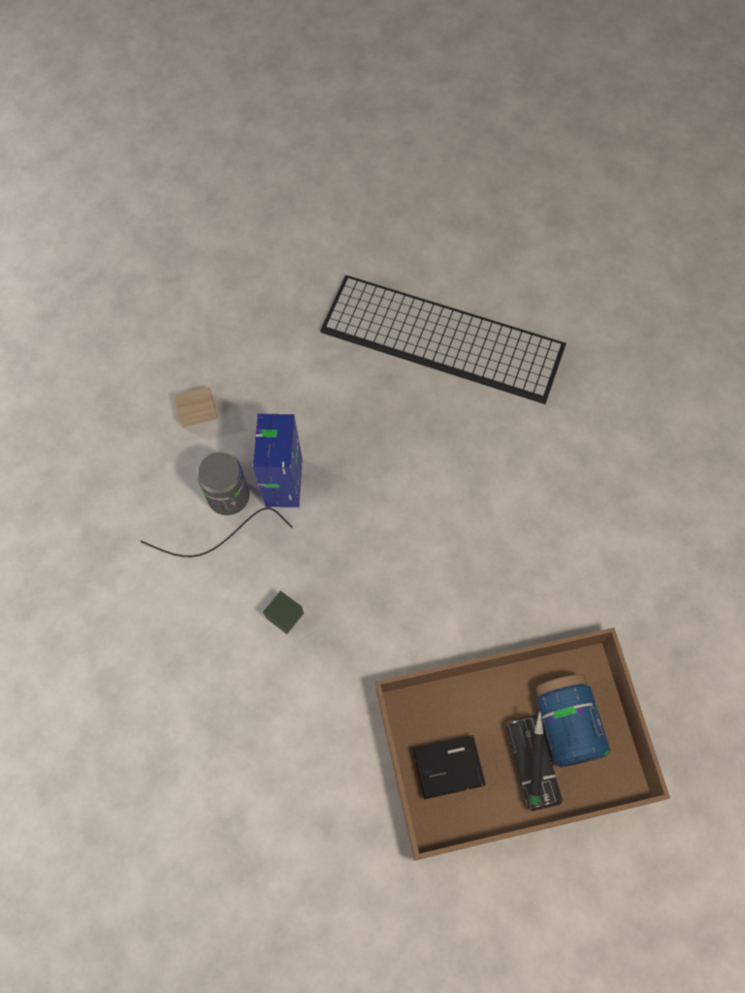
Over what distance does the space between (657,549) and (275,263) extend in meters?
0.884

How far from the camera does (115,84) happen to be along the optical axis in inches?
78.51

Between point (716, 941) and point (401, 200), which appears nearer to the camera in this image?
point (716, 941)

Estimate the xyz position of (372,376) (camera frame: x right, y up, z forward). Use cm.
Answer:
(-0.1, 21.8, 172.6)

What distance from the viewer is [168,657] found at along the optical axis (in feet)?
5.037

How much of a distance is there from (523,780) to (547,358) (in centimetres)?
74.6

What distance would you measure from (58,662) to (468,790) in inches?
26.91

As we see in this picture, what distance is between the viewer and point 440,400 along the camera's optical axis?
1.707 m

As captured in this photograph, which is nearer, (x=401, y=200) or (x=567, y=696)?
(x=567, y=696)

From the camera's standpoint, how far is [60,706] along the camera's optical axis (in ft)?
4.946

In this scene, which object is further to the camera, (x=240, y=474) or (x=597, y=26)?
(x=597, y=26)

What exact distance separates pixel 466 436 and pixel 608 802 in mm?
648

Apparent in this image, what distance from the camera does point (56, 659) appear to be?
153.6 cm

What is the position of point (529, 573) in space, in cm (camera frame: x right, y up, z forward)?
(26.2, -12.9, 158.3)

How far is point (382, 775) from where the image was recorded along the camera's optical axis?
1.463 m

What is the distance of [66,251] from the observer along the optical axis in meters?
1.836

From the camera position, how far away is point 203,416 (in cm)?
167.5
